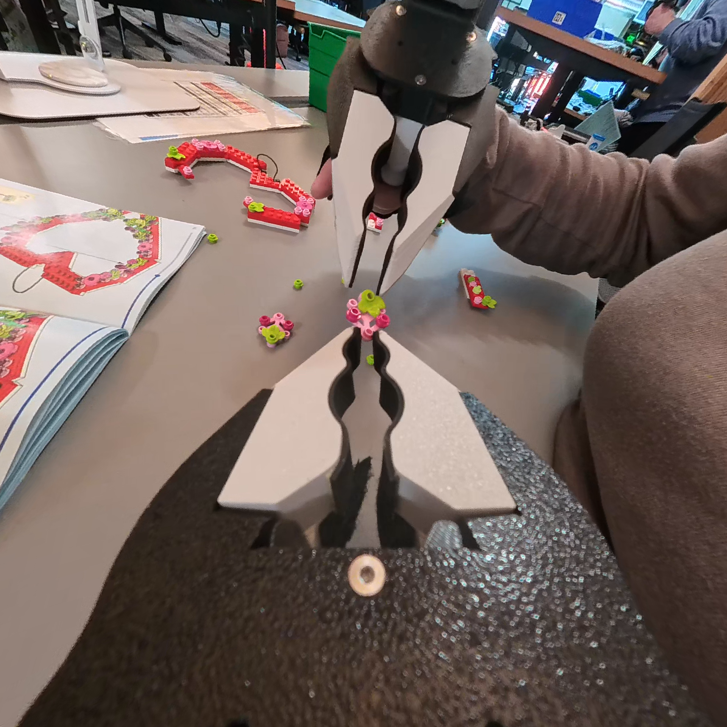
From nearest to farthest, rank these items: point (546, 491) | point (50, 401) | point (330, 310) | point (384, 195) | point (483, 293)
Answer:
point (546, 491)
point (50, 401)
point (384, 195)
point (330, 310)
point (483, 293)

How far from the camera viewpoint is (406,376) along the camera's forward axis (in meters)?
0.102

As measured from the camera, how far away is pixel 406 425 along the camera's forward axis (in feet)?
0.273

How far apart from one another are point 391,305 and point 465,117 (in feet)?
0.446

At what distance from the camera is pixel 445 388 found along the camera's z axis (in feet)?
0.318

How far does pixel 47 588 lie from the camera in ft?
0.371

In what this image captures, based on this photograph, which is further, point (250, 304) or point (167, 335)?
point (250, 304)

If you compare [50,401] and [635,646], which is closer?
[635,646]

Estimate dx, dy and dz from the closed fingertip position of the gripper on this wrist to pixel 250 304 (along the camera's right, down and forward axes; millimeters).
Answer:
(-84, -29, 75)

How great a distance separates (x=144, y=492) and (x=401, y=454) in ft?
0.432

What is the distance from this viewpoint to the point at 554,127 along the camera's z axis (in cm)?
130.5

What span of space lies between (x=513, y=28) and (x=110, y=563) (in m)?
2.246

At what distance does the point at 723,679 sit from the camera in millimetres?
91

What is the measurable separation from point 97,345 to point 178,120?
37.9 cm

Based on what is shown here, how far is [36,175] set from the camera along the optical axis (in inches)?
9.84

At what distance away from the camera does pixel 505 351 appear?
0.273 meters

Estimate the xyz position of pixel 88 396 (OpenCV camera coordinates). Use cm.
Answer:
(-14.2, 1.7, 15.8)

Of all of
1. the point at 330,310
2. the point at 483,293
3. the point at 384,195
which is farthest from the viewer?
the point at 483,293

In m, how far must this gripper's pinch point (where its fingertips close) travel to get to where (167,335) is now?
0.130

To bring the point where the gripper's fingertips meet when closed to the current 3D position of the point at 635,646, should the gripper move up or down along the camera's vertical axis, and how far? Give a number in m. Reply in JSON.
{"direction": "down", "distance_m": 0.057}

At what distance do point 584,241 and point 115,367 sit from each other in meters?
0.389

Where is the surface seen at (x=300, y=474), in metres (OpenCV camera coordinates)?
(-0.015, 0.025, 0.070)

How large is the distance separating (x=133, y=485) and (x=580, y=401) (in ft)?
0.980

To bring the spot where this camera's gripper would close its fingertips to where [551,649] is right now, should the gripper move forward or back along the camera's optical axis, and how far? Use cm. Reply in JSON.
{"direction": "back", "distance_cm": 11.0}

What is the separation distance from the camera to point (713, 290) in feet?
0.504

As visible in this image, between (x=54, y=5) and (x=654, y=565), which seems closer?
(x=654, y=565)

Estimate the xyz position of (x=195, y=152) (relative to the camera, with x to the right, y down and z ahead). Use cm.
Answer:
(-17.4, -21.9, 31.6)
